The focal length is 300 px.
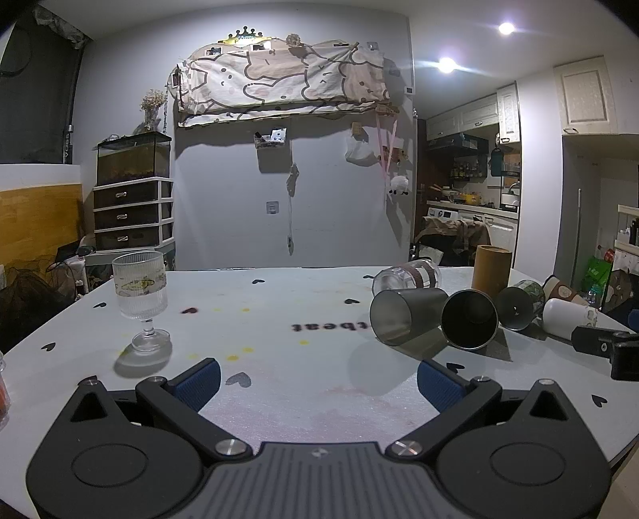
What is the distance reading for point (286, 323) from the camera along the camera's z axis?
44.6cm

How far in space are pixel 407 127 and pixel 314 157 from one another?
474mm

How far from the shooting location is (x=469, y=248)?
4.539ft

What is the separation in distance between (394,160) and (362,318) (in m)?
1.045

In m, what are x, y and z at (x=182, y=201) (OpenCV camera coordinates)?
(-0.619, -0.414, 1.214)

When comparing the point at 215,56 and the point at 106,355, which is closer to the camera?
the point at 106,355

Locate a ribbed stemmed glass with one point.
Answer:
(140, 296)

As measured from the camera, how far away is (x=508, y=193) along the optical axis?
75.62 inches

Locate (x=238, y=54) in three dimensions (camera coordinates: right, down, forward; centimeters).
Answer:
(-36.4, -107.9, 99.9)

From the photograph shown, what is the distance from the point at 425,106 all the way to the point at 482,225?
6.873ft

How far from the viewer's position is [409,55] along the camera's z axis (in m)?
1.078

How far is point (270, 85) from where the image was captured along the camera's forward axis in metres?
1.057

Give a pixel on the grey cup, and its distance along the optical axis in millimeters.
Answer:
[403,315], 358 millimeters

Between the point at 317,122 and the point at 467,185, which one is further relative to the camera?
the point at 467,185

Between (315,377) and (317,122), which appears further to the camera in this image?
(317,122)

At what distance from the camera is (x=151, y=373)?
30.1 cm

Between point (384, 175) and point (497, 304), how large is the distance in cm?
99.9

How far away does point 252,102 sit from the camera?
42.03 inches

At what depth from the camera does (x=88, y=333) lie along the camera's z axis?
1.221ft
